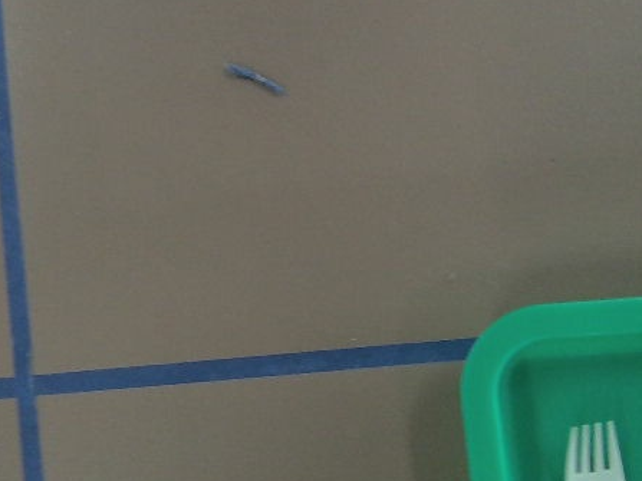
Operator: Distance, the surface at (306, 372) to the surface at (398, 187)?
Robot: 10.4 cm
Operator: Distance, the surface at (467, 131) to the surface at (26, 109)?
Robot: 23.4 cm
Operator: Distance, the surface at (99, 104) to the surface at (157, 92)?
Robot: 3.2 cm
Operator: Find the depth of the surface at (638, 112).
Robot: 33.7 cm
